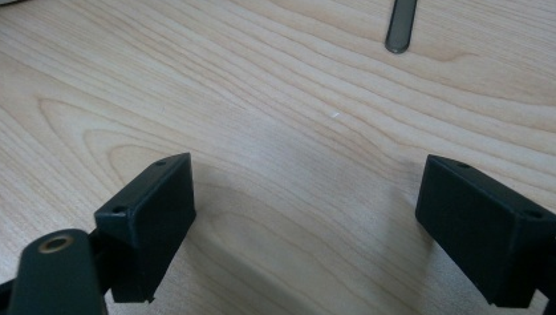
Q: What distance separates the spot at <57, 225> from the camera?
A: That's 102 millimeters.
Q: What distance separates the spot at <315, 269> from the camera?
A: That's 95 millimeters.
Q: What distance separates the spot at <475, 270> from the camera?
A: That's 69 millimeters.
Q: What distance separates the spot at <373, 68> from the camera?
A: That's 135 millimeters.
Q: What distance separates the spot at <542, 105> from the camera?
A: That's 125 millimeters.
